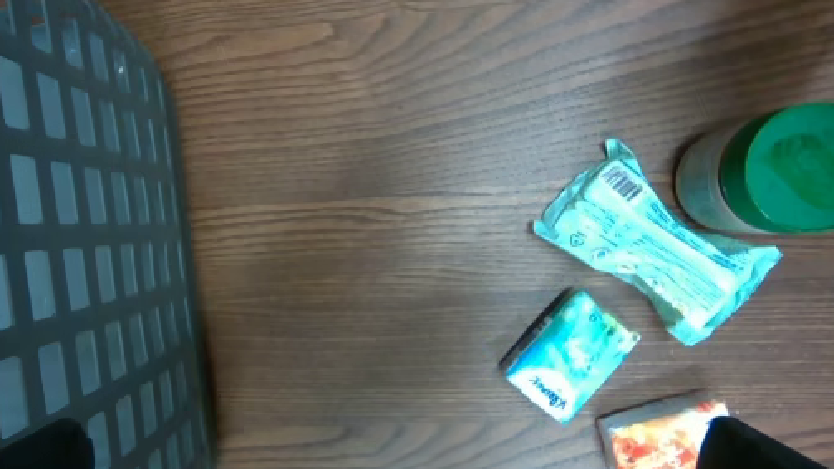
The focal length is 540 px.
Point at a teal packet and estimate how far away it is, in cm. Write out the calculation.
Pixel: (698, 272)
Endpoints: (573, 180), (741, 304)
Span in pixels = sqrt((741 - 573)**2 + (304 - 180)**2) = 209 px
Actual span ~ 12.4 cm
Distance = focal length * actual span / span in pixels = 540 * 12.4 / 209 = 32.0 cm
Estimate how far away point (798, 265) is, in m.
0.347
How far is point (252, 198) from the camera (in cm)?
38.6
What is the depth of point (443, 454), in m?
0.384
